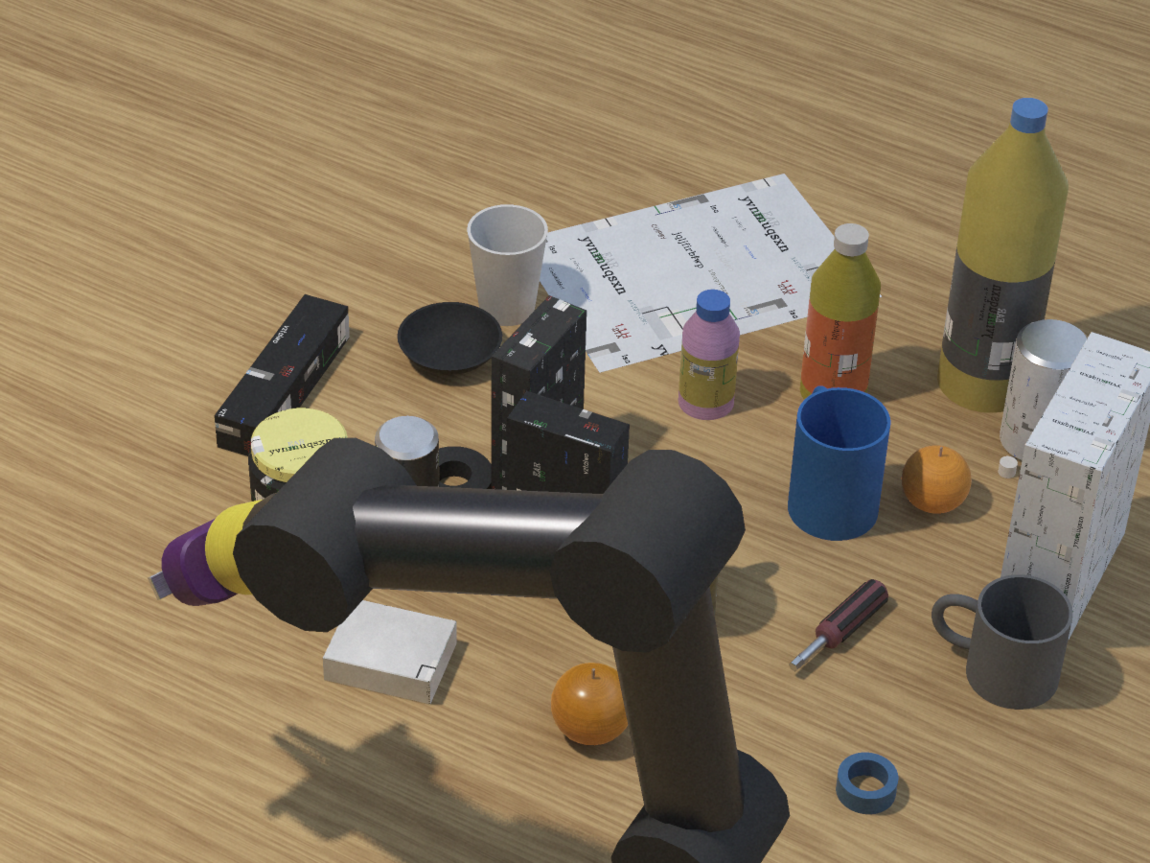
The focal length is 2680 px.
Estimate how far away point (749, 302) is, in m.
2.57
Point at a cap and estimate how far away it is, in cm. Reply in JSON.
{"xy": [1007, 467], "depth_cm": 239.4}
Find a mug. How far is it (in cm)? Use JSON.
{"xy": [1012, 639], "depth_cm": 214.9}
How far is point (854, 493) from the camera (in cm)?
230.2
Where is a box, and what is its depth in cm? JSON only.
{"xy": [391, 651], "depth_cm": 219.3}
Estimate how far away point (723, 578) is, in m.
2.30
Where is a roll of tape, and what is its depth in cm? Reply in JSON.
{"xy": [862, 797], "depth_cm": 210.3}
